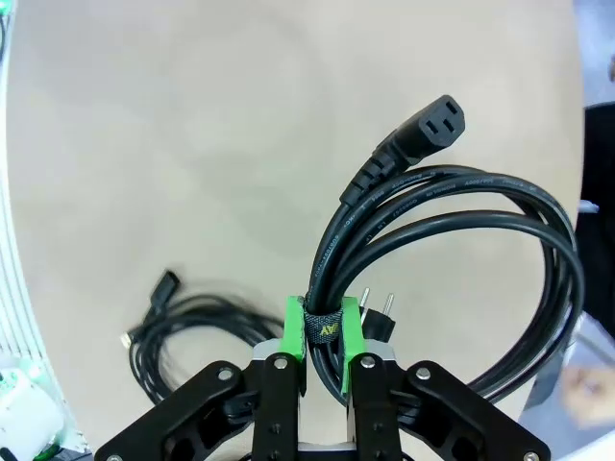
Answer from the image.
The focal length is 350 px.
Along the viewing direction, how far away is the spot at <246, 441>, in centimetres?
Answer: It's about 34.0 centimetres away.
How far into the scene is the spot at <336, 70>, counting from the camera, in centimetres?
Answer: I'd estimate 25.4 centimetres.
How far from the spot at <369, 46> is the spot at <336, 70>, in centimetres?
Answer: Just about 3.5 centimetres.
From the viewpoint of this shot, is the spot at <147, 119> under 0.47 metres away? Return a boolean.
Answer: True
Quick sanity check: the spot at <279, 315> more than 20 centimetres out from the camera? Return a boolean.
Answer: True
